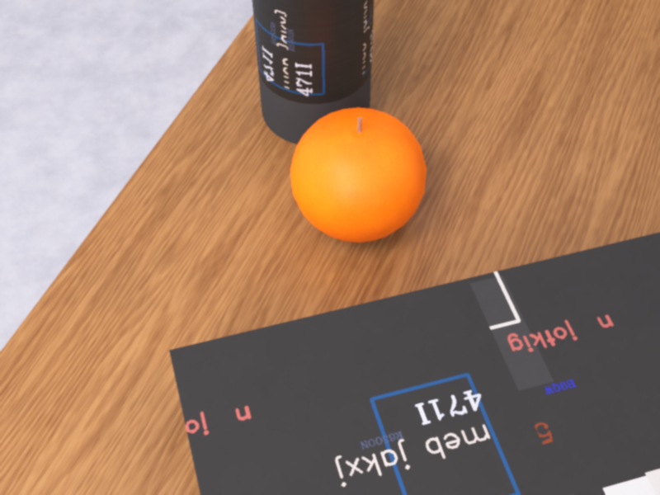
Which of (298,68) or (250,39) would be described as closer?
(298,68)

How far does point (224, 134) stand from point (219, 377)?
0.751 ft

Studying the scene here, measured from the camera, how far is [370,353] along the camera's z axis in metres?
0.507

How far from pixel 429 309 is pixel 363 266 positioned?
0.093 meters

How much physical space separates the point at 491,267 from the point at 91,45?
1702 mm

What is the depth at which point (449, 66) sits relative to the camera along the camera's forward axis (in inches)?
28.20

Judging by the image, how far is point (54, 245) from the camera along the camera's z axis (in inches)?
70.82

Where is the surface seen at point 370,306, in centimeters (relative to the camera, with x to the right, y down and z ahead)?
(2.2, 3.1, 52.4)

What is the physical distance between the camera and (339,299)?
23.31 inches

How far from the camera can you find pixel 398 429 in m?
0.480

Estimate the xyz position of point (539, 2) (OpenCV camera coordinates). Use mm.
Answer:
(162, -188, 759)

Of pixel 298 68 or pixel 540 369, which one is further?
pixel 298 68

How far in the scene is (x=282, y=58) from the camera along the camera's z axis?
613 millimetres

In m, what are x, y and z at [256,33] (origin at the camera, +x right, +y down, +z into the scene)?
(-0.047, -0.136, 0.625)

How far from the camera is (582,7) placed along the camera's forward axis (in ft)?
2.480

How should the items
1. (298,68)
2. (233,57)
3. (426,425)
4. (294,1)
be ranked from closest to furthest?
(426,425) < (294,1) < (298,68) < (233,57)

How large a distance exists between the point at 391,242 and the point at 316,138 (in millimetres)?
87

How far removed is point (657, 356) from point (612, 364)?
0.080 ft

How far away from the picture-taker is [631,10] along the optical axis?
0.753 m

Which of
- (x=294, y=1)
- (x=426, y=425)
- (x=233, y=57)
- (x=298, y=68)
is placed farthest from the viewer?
(x=233, y=57)

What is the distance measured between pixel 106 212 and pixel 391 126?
19.5cm

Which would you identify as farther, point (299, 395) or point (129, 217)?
point (129, 217)

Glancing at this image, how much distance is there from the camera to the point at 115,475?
0.524 m
